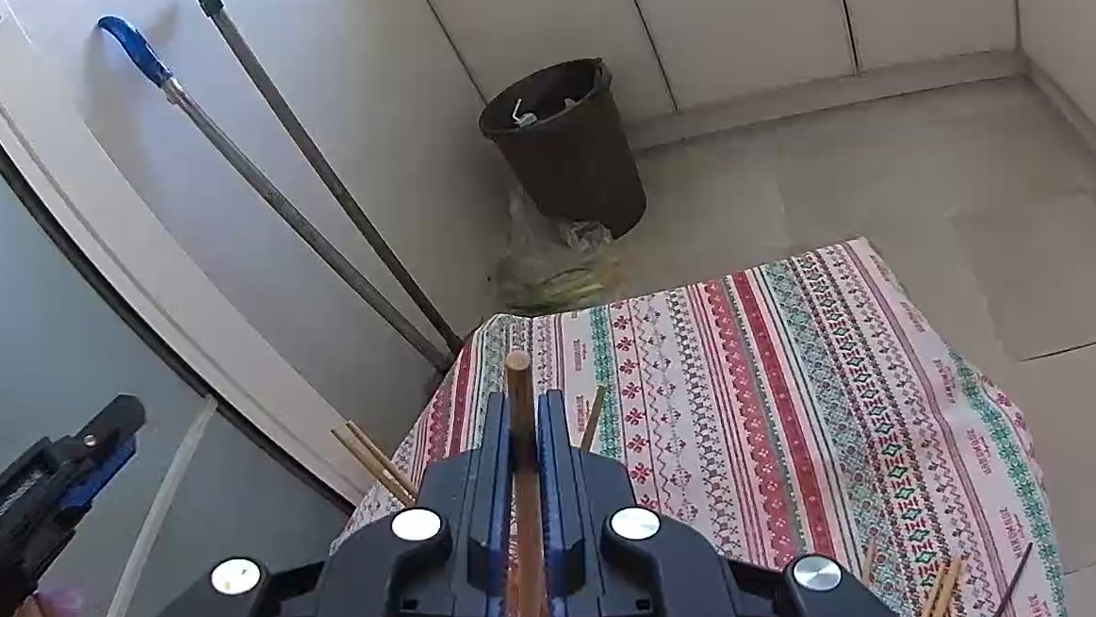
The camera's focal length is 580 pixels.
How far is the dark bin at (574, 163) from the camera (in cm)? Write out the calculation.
Actual span ≈ 21.4 cm
Edge pixels: (513, 171), (626, 139)
Span in pixels = sqrt((626 - 513)^2 + (171 - 139)^2) = 117 px
Distance = focal length * actual span / span in pixels = 580 * 21.4 / 117 = 106.1 cm
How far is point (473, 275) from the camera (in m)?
1.102
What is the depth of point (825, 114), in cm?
110.5
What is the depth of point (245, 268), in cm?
64.3
